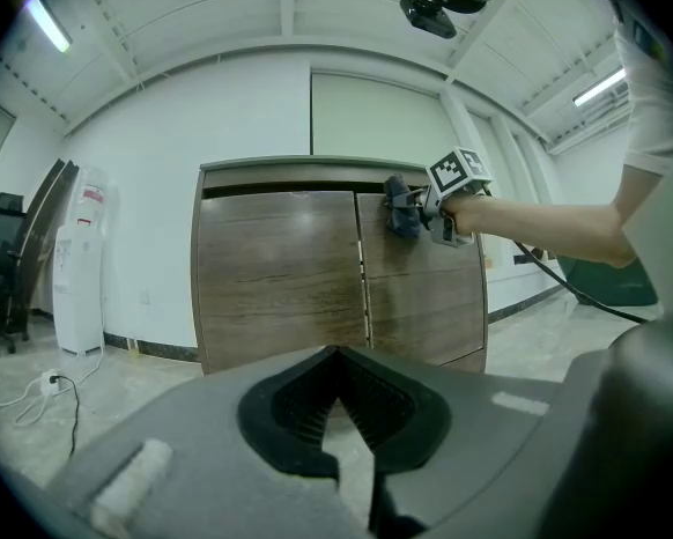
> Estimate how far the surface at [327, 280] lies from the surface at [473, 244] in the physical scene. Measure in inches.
17.1 in.
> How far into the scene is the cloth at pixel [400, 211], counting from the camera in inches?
14.3 in.
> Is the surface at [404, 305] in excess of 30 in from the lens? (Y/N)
N.
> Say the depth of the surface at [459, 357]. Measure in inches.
15.9 in.
